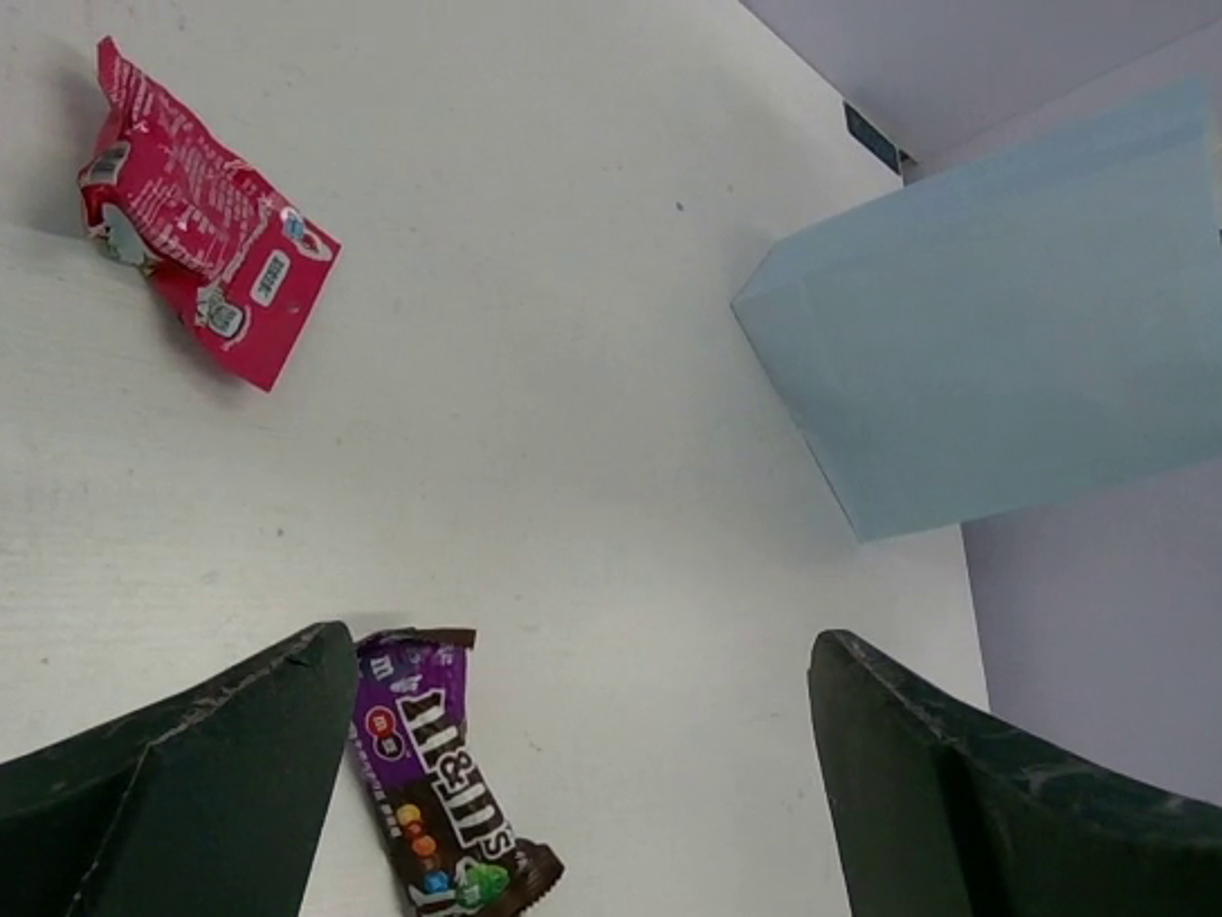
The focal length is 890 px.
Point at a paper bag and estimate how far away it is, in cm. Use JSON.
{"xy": [1020, 315], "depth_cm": 50.1}
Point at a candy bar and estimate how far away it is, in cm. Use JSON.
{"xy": [448, 787], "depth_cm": 32.4}
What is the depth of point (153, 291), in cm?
30.6
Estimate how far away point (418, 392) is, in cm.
38.5
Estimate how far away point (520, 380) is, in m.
0.431
